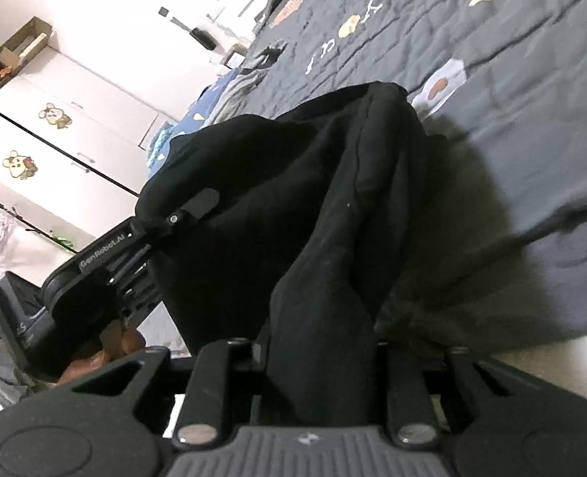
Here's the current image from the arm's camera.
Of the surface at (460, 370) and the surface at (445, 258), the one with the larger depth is the surface at (445, 258).
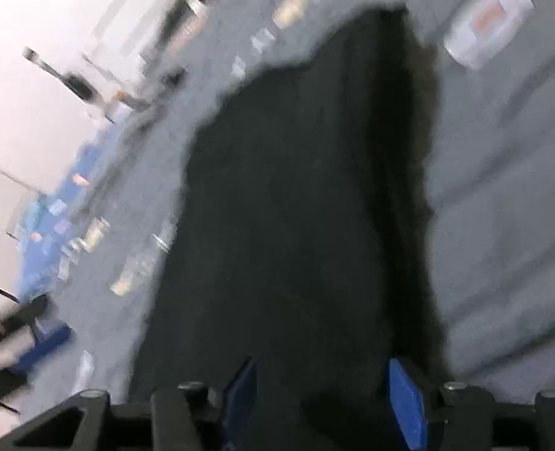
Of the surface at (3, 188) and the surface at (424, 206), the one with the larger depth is the surface at (3, 188).
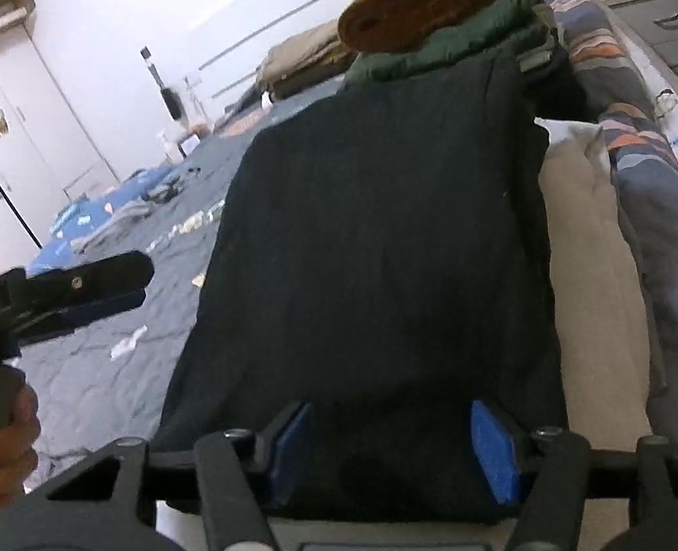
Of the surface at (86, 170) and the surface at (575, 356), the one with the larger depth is the surface at (86, 170).
